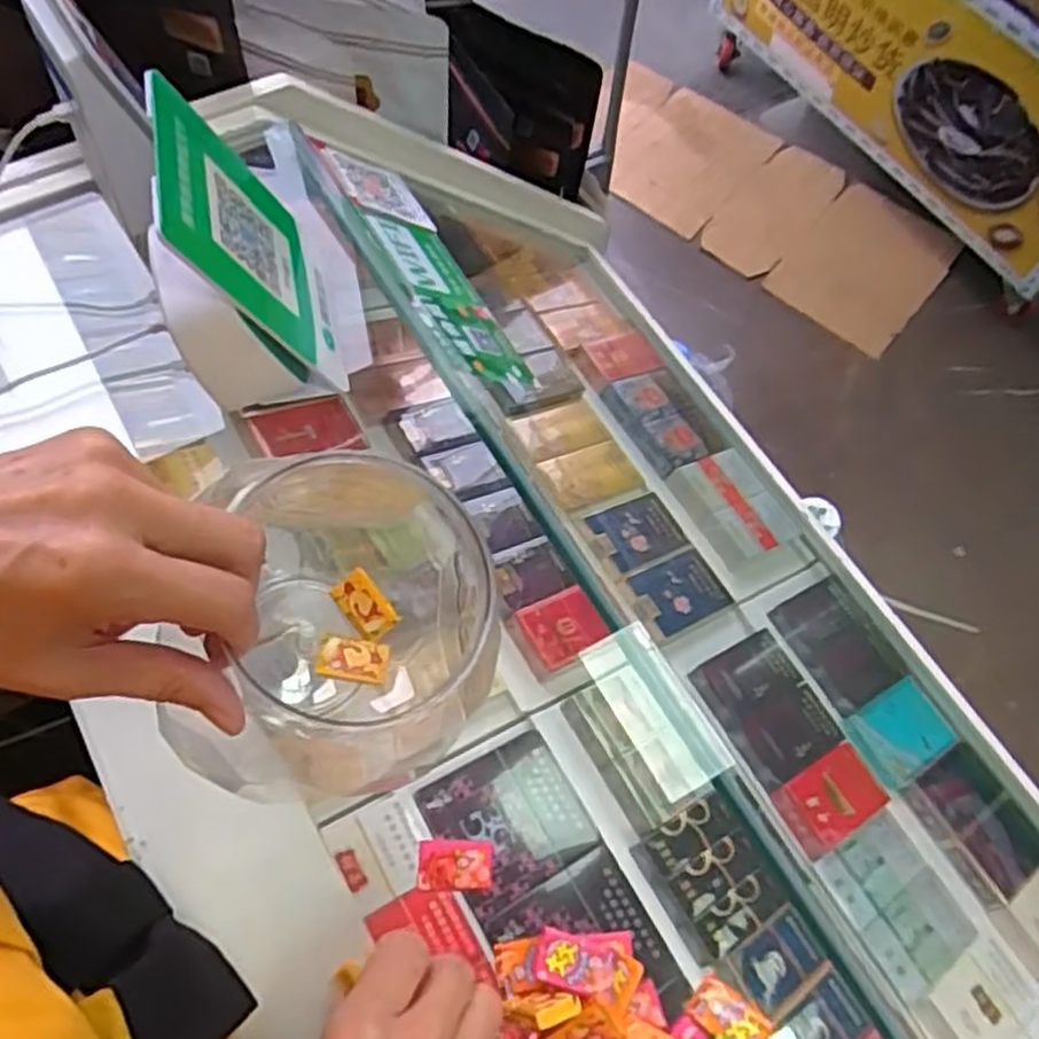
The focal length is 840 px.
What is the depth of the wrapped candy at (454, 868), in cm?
40.1
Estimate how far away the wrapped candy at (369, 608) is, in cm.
44.0
